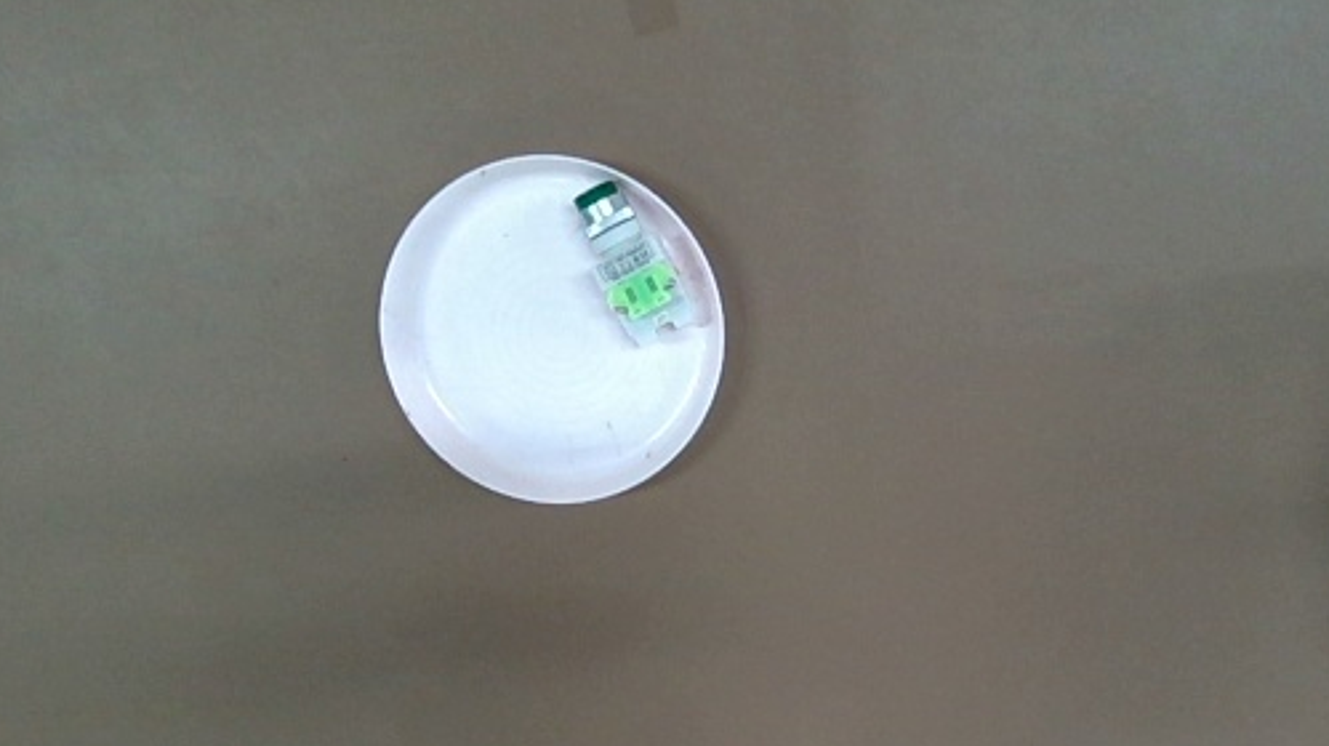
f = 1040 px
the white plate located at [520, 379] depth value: 57.1 cm.
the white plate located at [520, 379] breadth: 18.4 cm.
